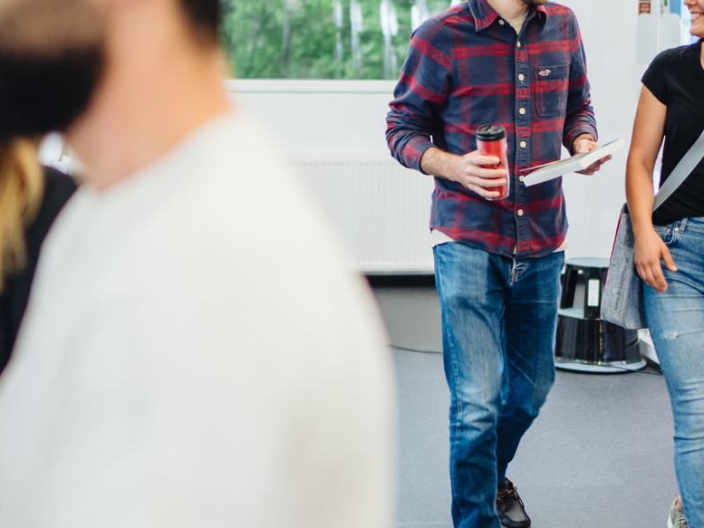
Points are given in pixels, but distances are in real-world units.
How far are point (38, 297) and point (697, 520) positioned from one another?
2.56 m

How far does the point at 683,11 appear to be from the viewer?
556 cm

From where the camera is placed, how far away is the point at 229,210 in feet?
2.55

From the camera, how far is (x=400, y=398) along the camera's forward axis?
501 centimetres

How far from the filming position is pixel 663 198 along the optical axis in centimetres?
321

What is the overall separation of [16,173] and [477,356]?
5.83 feet

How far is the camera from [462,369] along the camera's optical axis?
317cm

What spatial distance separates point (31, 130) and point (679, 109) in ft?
8.61

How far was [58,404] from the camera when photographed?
2.48 ft

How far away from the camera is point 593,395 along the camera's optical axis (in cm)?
519

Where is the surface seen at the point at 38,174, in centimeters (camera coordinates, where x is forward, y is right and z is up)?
(159, -36, 10)

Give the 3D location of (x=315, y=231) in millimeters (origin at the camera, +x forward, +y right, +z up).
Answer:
(811, -21, 19)

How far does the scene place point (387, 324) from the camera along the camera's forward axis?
636 cm

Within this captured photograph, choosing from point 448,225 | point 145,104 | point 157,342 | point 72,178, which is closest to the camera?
point 157,342

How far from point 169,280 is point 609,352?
198 inches

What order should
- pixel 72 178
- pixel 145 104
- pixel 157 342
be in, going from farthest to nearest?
pixel 72 178, pixel 145 104, pixel 157 342

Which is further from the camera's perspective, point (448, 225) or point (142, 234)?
point (448, 225)

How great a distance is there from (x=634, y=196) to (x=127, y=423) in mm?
2641

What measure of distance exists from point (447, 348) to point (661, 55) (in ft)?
2.93

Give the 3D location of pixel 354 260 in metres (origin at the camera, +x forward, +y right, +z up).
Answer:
(7.17, 0.02, 0.02)

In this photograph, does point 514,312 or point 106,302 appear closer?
point 106,302

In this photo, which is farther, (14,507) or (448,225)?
(448,225)

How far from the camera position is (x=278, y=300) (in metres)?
0.75
